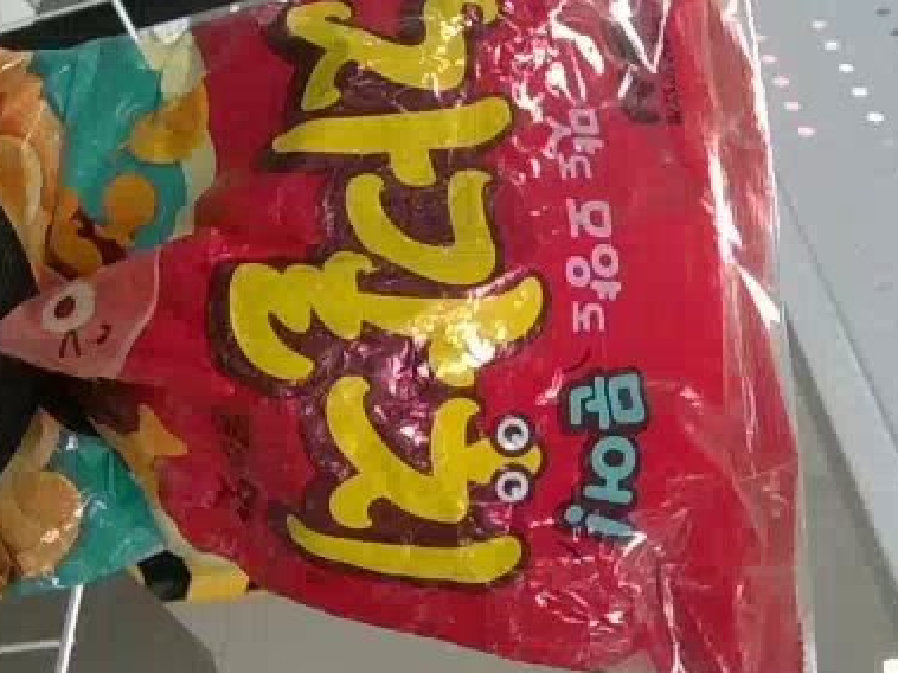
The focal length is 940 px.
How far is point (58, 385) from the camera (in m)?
0.180
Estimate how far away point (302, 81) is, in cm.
17.8
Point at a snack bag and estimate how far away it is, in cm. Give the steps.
Pixel: (451, 361)
Opposite edges: (31, 362), (772, 295)
Size in pixels = √((772 − 31)² + (362 − 295)²) = 744 px
Real size ≈ 13.4 cm
Depth = focal length × real size ÷ size in pixels = 940 × 13.4 ÷ 744 = 16.9 cm
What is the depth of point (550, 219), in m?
0.155
